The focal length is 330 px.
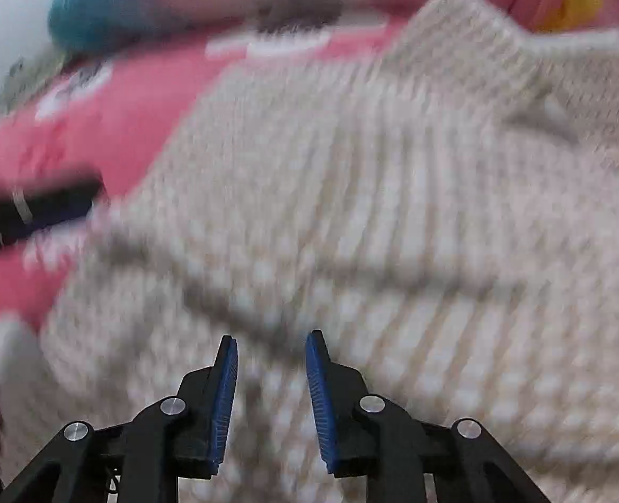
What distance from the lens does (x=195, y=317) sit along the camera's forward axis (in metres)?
0.135

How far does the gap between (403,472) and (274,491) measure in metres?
0.065

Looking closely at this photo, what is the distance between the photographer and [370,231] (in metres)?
0.140

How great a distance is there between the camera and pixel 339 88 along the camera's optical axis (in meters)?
0.215

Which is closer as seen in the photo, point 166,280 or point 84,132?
point 166,280

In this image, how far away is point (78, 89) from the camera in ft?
1.365

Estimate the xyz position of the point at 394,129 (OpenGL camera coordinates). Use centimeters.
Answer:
(5.1, 7.2, -18.1)

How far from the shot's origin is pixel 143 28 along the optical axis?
16.57 inches

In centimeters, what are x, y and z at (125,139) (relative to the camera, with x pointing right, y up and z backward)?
(-16.6, 10.6, -25.5)

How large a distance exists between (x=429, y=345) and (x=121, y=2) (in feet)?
1.968

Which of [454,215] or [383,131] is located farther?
[383,131]

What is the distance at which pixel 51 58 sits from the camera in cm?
54.2

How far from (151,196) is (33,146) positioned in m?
0.358

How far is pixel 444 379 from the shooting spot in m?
0.101

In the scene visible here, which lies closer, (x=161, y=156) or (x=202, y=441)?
(x=202, y=441)

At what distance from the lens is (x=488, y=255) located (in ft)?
0.401

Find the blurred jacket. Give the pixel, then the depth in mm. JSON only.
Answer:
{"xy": [378, 211], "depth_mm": 146}

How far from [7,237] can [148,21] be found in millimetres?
489
